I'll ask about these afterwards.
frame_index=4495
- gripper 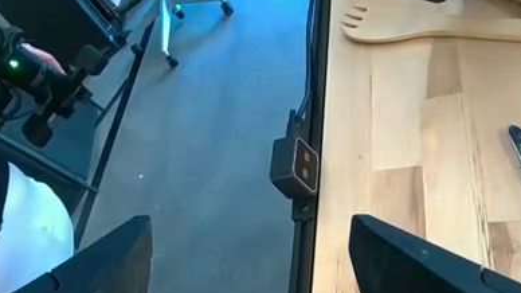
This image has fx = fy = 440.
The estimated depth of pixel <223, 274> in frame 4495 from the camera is 1.5 m.
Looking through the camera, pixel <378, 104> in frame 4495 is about 0.5 m away.
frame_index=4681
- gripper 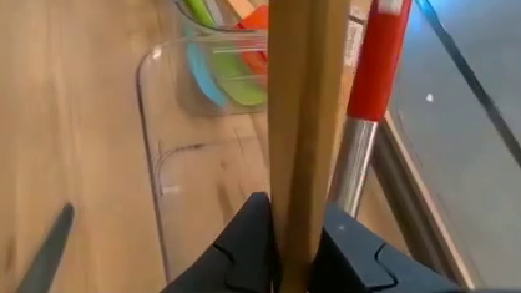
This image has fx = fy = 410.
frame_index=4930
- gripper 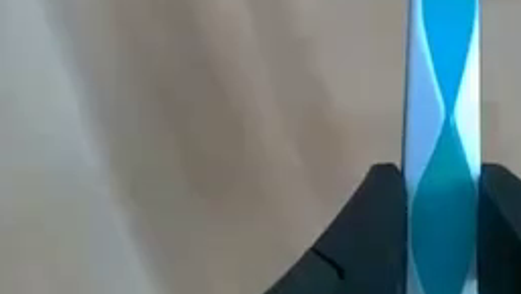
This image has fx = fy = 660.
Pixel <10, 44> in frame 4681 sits 0.3 m from the camera.
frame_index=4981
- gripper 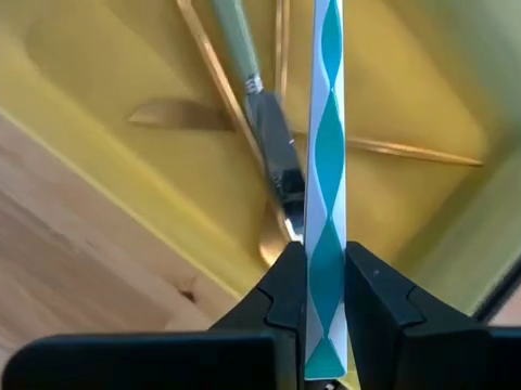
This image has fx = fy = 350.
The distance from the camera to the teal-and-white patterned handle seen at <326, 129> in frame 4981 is 0.1 m.
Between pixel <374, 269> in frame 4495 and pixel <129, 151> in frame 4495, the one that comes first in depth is pixel <374, 269> in frame 4495.
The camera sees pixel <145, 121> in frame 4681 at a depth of 0.3 m.
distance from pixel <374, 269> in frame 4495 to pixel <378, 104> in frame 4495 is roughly 0.4 m
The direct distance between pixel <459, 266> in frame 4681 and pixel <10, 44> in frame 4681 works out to 0.4 m.
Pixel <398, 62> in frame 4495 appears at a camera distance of 0.5 m.
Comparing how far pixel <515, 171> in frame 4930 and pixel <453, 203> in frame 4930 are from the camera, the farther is pixel <515, 171> in frame 4930.
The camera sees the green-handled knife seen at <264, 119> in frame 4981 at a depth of 0.2 m.
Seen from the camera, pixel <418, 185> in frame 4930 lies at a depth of 0.1 m.
